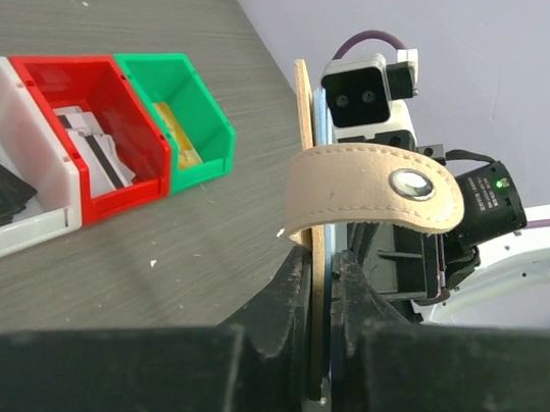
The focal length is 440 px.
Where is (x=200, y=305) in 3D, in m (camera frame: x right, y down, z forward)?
(-0.091, 0.125, 0.568)

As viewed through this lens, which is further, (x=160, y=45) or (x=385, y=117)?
(x=160, y=45)

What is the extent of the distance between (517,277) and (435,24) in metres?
0.506

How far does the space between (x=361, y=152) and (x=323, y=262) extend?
3.2 centimetres

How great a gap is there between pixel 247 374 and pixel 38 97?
50.4cm

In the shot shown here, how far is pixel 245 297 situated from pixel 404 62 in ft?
1.382

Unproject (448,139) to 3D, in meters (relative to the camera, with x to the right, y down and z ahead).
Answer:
(0.336, -0.129, 0.819)

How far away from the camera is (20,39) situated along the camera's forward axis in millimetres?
588

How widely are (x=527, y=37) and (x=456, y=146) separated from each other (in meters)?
0.222

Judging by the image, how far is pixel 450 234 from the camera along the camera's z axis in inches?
12.80

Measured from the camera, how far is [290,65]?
98.5cm

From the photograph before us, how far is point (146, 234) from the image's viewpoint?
568mm

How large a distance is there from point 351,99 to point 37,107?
0.338m

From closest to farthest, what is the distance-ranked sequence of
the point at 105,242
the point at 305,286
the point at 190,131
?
the point at 305,286, the point at 105,242, the point at 190,131

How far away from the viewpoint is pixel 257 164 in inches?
30.26

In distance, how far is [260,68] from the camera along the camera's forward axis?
926 millimetres

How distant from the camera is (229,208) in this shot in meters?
0.677

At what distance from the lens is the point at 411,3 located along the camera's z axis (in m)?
0.799

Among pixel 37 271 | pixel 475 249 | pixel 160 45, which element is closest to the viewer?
pixel 475 249

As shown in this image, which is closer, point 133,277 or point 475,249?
point 475,249

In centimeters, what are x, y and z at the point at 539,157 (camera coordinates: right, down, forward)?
(46.8, -8.6, 73.0)

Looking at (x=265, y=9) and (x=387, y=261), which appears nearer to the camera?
(x=387, y=261)

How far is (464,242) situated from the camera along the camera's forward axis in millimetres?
322
